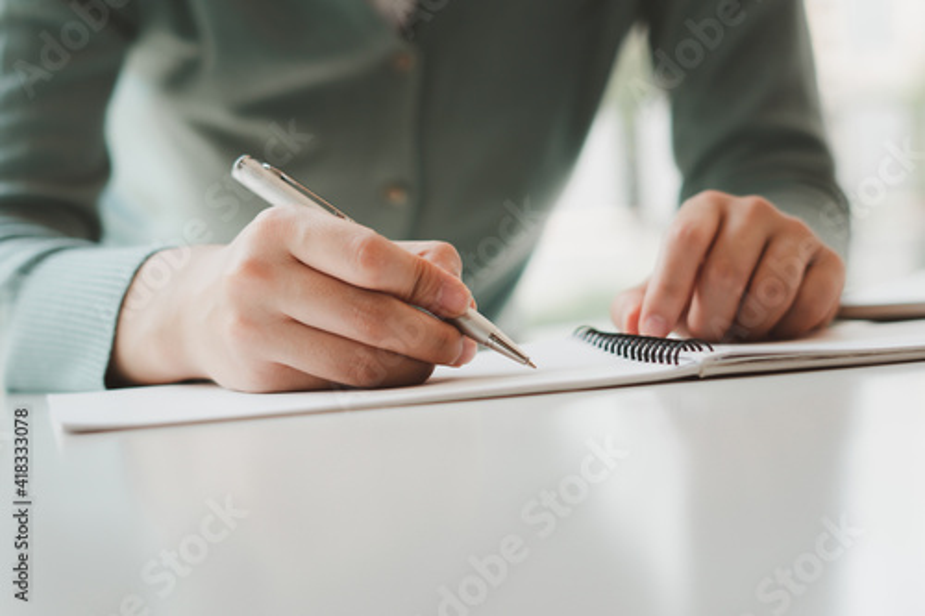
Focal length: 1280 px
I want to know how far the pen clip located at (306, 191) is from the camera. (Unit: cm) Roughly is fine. 46 cm.
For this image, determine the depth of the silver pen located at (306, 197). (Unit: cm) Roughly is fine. 46 cm.
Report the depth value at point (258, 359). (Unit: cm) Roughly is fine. 44 cm.
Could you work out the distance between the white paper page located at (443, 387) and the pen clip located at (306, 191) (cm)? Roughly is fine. 9 cm.
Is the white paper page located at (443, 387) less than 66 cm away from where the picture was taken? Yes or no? Yes.
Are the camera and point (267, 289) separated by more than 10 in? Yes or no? Yes.
